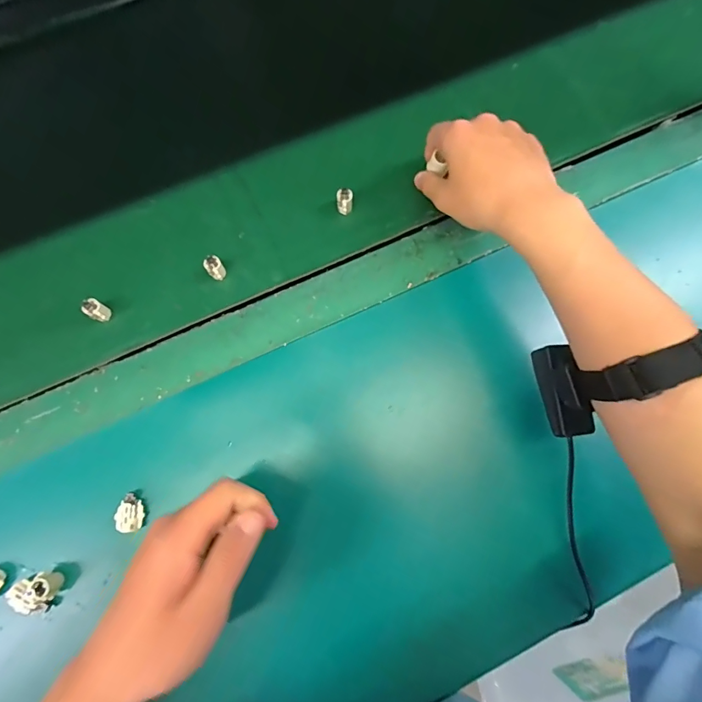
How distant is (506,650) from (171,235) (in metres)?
0.444

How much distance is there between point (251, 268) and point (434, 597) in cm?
32.6

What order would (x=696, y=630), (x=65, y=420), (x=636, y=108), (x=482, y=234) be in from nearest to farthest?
(x=696, y=630) → (x=65, y=420) → (x=482, y=234) → (x=636, y=108)

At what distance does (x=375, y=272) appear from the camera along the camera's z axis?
394 mm

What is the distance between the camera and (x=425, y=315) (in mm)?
391

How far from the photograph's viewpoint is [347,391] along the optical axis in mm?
384

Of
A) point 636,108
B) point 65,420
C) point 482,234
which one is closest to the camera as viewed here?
point 65,420

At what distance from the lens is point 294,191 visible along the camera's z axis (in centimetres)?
40.9

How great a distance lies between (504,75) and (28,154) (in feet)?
1.945

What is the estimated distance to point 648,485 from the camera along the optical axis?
26.8 centimetres

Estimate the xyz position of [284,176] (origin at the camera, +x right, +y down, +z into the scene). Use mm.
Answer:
(-65, -171, 411)

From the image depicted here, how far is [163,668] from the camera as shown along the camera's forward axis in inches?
8.76

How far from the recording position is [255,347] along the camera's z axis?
37.5 cm

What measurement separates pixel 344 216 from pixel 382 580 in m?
0.333

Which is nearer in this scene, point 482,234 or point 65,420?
point 65,420

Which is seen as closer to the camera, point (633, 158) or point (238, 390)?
point (238, 390)

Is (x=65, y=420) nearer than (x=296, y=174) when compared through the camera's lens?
Yes

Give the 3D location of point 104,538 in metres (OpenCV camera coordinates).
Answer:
(-0.198, 0.151, 0.340)

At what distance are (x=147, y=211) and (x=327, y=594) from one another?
0.368m

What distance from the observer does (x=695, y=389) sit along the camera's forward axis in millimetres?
239

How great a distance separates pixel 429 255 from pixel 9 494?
41.0 centimetres

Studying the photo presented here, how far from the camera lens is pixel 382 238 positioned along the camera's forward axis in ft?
1.328

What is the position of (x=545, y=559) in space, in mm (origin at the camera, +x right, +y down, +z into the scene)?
(156, 167, 337)
